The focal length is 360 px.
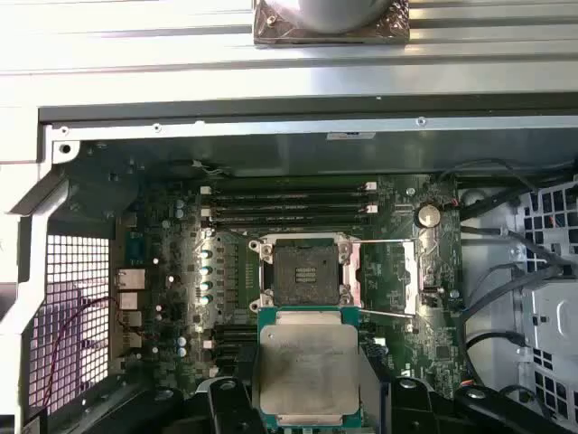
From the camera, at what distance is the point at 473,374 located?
0.31m

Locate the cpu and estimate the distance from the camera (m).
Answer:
[308, 367], 0.157 m

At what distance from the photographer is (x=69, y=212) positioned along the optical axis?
0.745ft

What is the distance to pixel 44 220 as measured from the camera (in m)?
0.20

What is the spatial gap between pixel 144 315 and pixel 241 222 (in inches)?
4.70

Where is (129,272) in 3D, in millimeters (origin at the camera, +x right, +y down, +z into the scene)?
(-133, 44, 302)

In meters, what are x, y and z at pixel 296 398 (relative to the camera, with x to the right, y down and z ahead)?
(0.004, 0.077, 0.156)

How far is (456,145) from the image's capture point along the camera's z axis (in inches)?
9.82

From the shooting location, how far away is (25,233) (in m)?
0.20

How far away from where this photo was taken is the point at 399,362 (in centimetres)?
32.0

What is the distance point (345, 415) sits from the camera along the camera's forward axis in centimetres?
15.6

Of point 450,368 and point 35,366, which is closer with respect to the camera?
point 35,366

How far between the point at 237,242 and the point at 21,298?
171 millimetres

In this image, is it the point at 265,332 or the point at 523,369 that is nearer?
the point at 265,332

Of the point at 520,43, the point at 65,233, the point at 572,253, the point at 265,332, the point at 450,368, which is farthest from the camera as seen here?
the point at 450,368

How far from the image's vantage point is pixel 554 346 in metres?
0.24

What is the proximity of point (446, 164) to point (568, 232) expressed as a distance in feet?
0.35

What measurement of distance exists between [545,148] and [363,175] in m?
0.14
